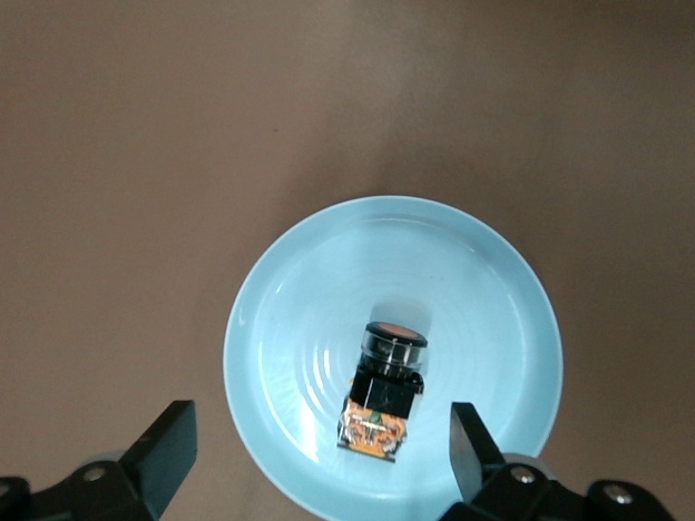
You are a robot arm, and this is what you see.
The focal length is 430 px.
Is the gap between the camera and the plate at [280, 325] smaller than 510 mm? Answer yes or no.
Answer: yes
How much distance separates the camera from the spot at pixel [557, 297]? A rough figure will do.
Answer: 249 mm
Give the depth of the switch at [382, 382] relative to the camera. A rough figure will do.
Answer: 222 mm
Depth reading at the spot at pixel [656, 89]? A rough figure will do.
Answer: 248 mm
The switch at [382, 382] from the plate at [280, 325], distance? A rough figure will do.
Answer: 69 mm
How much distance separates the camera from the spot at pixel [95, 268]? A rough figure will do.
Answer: 269 mm
